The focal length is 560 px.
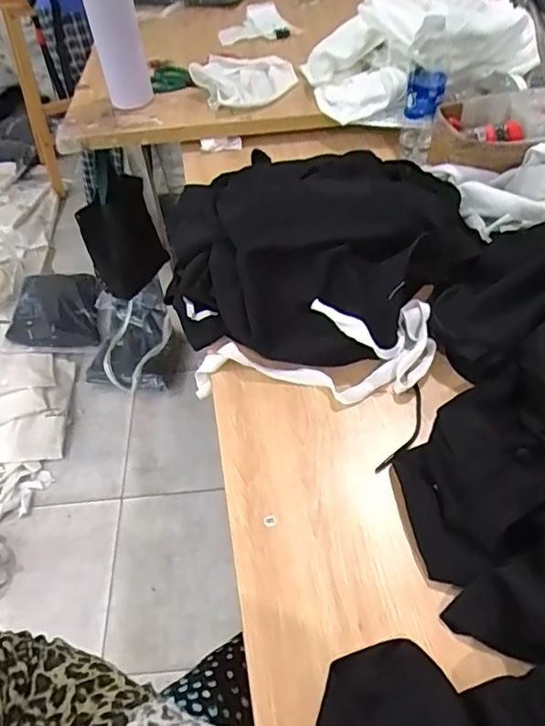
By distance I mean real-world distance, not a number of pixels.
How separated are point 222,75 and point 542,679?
116.3 cm

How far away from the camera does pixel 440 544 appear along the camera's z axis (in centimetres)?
50.8

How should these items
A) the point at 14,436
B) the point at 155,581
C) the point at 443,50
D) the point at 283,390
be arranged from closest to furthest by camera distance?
1. the point at 283,390
2. the point at 443,50
3. the point at 155,581
4. the point at 14,436

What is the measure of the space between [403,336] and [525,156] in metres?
0.38

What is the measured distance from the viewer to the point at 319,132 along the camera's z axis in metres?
1.06

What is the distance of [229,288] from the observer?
69.3 centimetres

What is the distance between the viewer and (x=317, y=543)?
528mm

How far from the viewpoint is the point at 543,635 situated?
1.359 ft

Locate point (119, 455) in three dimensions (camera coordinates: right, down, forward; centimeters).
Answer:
(-40.3, 24.4, 148.0)

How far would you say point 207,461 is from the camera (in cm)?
142.8

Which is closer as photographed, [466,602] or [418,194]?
[466,602]

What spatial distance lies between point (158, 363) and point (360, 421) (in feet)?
3.48

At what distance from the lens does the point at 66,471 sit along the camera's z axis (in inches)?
57.03

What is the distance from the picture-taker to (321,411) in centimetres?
62.4

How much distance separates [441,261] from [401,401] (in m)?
0.19

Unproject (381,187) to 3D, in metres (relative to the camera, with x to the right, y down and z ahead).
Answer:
(0.141, -0.226, 0.725)

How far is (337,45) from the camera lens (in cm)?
106.4

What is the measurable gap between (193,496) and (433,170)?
36.30 inches

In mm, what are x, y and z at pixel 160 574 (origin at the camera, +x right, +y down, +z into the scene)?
(-249, 470, 1248)

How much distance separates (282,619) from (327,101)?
3.020 ft

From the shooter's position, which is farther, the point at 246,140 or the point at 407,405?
the point at 246,140

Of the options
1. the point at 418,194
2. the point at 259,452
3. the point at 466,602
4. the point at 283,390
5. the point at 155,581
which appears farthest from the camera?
the point at 155,581
